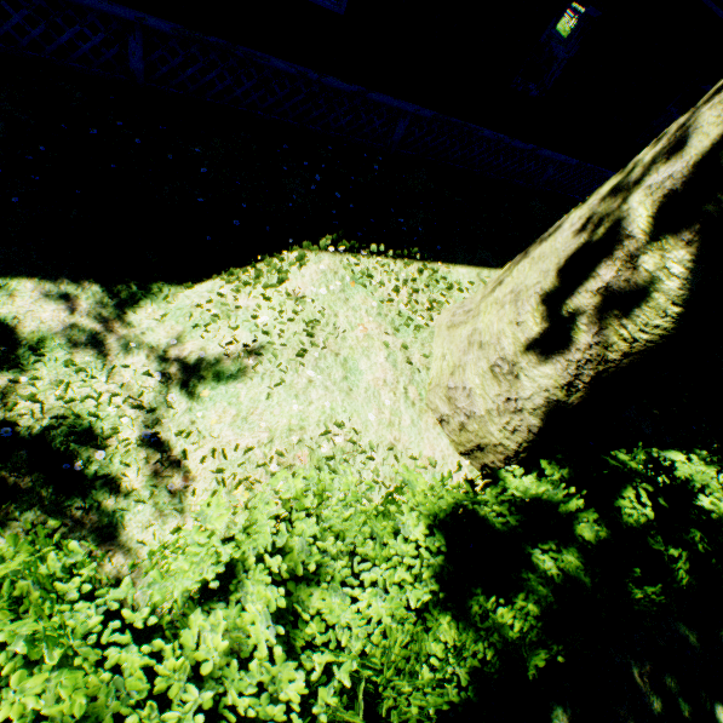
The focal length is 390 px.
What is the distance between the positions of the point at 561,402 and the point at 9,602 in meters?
4.09

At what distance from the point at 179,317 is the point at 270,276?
115 centimetres

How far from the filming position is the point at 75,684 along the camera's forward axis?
4.50ft

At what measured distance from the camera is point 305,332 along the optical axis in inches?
176

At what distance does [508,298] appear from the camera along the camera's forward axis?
4.44 meters

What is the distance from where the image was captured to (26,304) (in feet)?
12.5

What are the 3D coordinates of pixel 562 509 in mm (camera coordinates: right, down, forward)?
(1483, 1095, 2883)

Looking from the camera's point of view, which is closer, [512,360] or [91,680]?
[91,680]

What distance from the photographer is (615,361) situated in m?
3.56

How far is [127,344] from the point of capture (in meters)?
4.00

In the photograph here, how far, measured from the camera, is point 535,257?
4331 millimetres

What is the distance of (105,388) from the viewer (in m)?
3.68

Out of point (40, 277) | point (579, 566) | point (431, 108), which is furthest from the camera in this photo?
point (431, 108)

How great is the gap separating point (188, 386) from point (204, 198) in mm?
3207

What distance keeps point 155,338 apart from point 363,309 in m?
2.48

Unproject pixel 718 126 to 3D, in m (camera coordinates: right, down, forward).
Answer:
(2.65, -1.74, 2.97)

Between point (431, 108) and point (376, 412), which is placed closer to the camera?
point (376, 412)

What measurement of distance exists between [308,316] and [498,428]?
2453 millimetres

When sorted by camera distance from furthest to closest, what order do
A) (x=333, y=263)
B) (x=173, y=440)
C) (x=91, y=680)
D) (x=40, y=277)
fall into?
(x=333, y=263), (x=40, y=277), (x=173, y=440), (x=91, y=680)

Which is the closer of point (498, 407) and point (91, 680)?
point (91, 680)

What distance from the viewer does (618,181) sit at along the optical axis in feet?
12.3

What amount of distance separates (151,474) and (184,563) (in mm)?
1960

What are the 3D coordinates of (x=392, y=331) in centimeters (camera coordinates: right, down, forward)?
(41, -39, 507)
